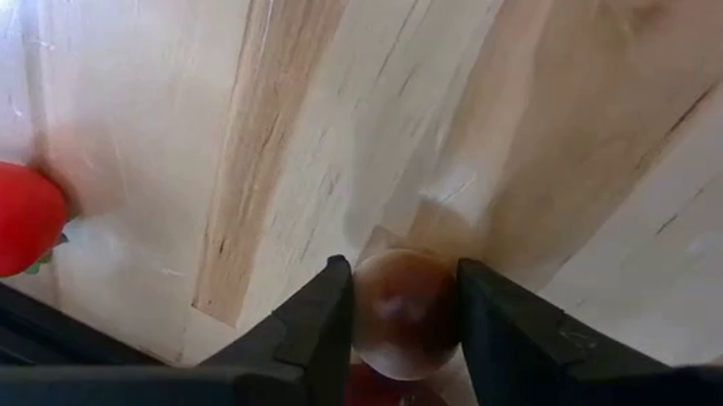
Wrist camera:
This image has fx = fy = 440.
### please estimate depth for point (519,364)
Roughly 70 millimetres

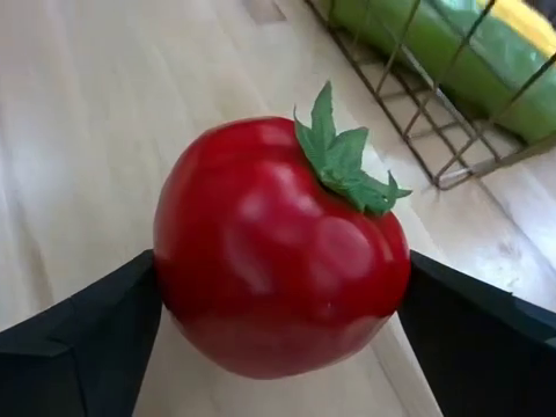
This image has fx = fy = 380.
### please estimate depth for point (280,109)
Roughly 196 millimetres

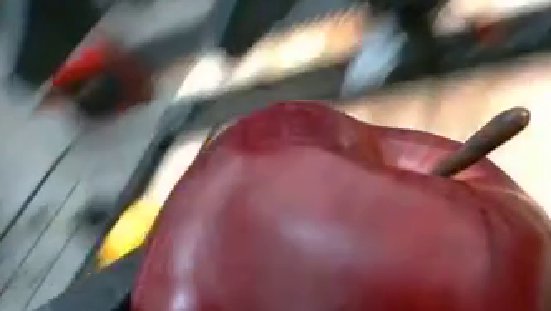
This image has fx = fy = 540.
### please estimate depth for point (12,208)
Roughly 2898 millimetres

